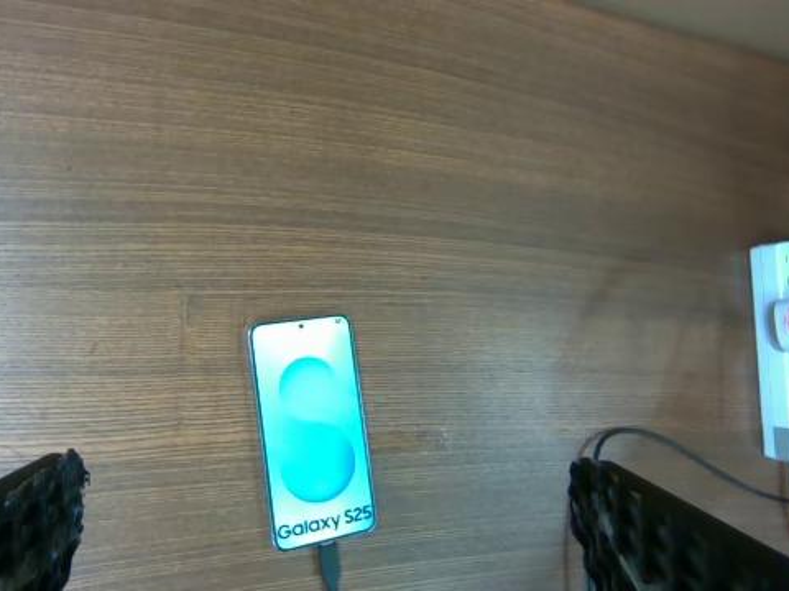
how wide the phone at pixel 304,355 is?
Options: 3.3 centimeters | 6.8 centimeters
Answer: 6.8 centimeters
